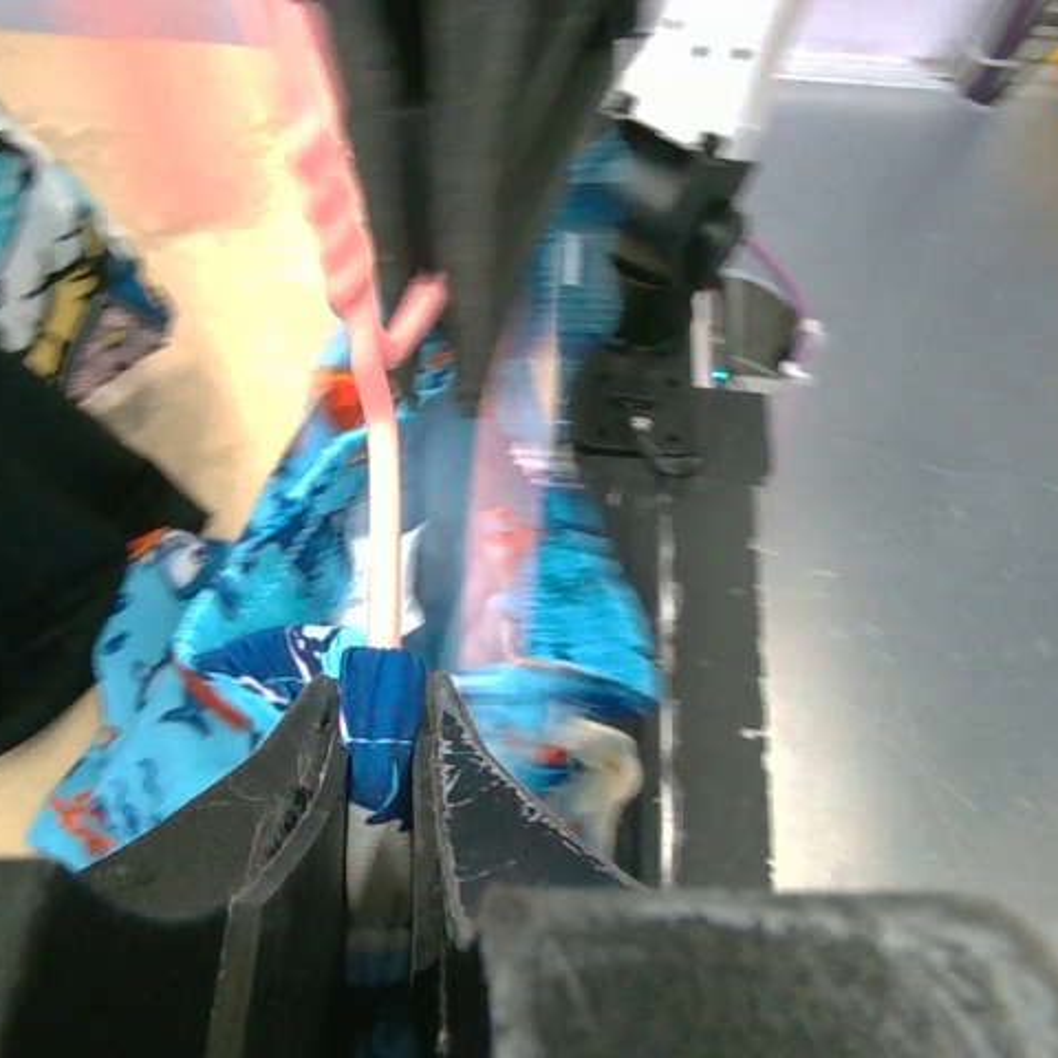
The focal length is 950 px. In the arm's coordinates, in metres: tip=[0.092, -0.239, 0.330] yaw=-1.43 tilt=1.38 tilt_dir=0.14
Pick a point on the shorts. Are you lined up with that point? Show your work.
Shorts: at (382, 739)
Where the gripper would land if it went straight down: (431, 967)
Gap right in the image: about 0.001 m
Gap up in the image: about -0.016 m, after correcting for the viewing angle (in raw pixels, the point is above the landing spot)
Image right, in the arm's axes = (cos(yaw), sin(yaw)) = (cos(-1.43), sin(-1.43)) = (0.140, -0.990)
Image up, in the arm's axes = (-sin(yaw), cos(yaw)) = (0.990, 0.140)
Move = gap right * image right + gap up * image up = 0.001 * (0.140, -0.990) + (-0.016) * (0.990, 0.140) = (-0.016, -0.003) m
New position = tip + move = (0.092, -0.239) + (-0.016, -0.003) = (0.076, -0.242) m
Length of the move = sqrt((-0.016)^2 + (-0.003)^2) = 0.016 m
Lined up (within 0.02 m)? 0.016 < 0.02, so yes
